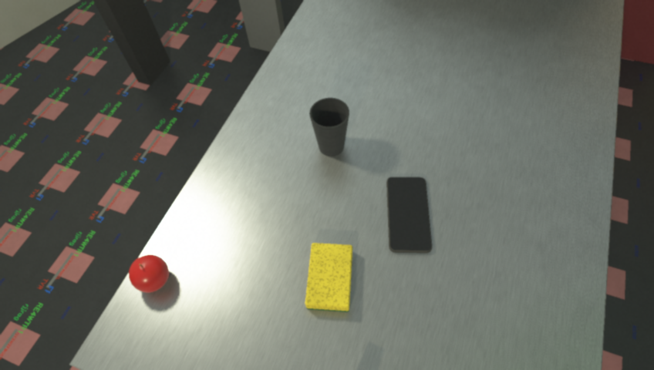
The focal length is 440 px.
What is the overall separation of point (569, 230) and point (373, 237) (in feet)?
1.128

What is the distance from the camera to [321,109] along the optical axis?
85.3 centimetres

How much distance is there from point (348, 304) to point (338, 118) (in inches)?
14.10

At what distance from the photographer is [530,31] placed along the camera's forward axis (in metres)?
1.059

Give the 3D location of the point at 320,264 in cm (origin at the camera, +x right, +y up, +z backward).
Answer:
(-1.1, -13.2, -74.3)

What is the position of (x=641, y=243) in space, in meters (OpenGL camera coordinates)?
(1.116, -0.210, -1.579)

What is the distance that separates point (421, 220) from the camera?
2.615 ft

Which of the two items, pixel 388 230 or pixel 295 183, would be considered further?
pixel 295 183

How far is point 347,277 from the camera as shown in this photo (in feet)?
2.387

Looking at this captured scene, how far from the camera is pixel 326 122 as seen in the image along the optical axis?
0.883 meters

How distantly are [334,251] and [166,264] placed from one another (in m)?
0.283

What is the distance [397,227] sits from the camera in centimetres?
79.1

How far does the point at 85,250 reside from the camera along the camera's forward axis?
1666 mm

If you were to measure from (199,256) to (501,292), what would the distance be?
1.701 ft

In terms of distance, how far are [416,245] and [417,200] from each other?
0.301 feet

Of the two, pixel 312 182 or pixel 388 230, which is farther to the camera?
pixel 312 182

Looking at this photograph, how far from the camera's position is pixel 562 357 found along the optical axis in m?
0.672

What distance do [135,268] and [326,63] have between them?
0.607 metres

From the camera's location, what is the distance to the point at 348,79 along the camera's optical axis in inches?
39.53

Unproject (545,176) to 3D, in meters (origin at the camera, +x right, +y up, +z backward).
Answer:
(0.415, 0.015, -0.843)
